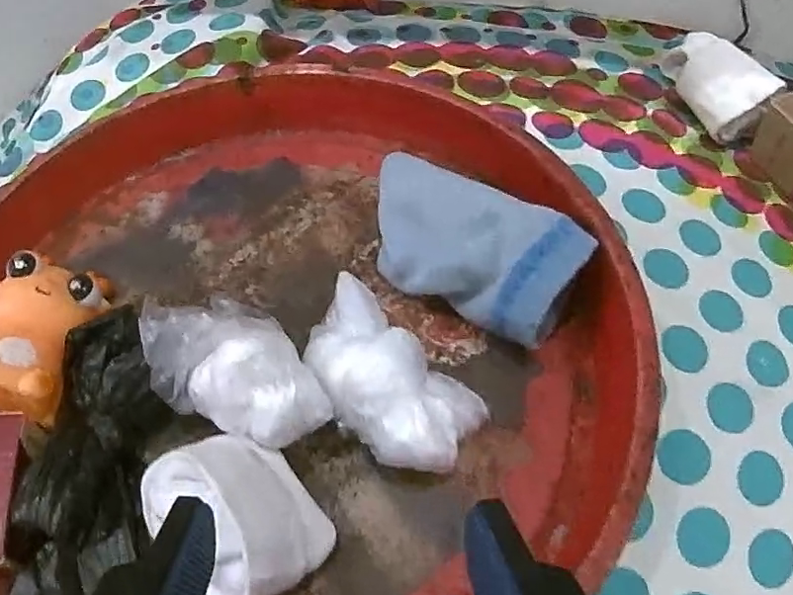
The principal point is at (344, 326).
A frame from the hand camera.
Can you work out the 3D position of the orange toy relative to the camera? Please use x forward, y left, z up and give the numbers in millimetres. (224, 130, 4)
